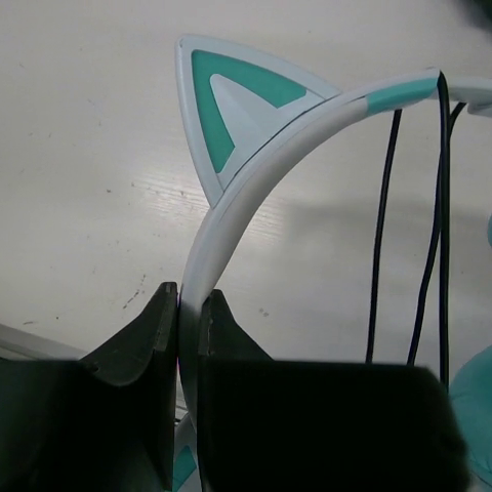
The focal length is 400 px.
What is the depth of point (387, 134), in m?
0.337
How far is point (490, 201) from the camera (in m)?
0.319
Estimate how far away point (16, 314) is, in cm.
42.0
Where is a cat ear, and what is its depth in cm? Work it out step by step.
Pixel: (242, 92)
Endpoints: (178, 41), (268, 141)
Apparent span = sqrt((268 - 178)**2 + (141 - 41)**2) = 135 px
Physical span ~ 4.1 cm
Distance from the camera = focal length * physical span / apparent span = 400 * 4.1 / 135 = 12.1 cm
